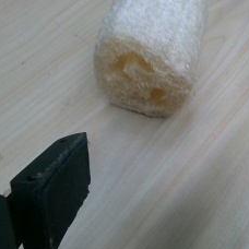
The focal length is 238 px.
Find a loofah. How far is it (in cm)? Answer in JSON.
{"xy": [148, 56], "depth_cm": 11.7}
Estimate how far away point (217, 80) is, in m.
0.179
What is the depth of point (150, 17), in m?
0.123
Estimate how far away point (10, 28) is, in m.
0.209
